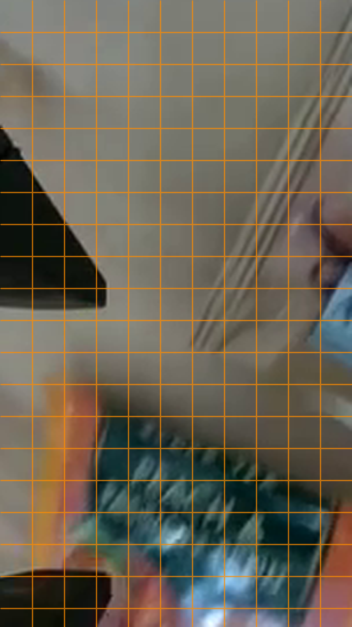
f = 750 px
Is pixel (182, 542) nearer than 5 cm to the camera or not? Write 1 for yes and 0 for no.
0
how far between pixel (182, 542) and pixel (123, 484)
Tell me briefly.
The distance from pixel (182, 542) to pixel (123, 484) is 1.4 cm.
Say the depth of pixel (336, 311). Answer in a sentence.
Seen from the camera, pixel (336, 311) lies at a depth of 10.5 cm.
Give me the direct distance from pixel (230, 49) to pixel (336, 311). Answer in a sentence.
The direct distance between pixel (230, 49) and pixel (336, 311) works out to 3.9 cm.
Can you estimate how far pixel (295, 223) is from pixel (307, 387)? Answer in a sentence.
Taking depth into account, pixel (307, 387) and pixel (295, 223) are 2.4 cm apart.
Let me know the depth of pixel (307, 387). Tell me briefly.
The depth of pixel (307, 387) is 10.9 cm.
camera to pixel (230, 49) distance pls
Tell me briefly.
Pixel (230, 49) appears at a camera distance of 10.7 cm.
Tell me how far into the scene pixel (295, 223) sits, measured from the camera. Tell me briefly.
The image puts pixel (295, 223) at a depth of 10.6 cm.
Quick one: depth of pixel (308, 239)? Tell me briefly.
The distance from the camera to pixel (308, 239) is 10.5 cm.
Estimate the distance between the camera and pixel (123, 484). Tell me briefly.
Pixel (123, 484) sits 12.5 cm from the camera.
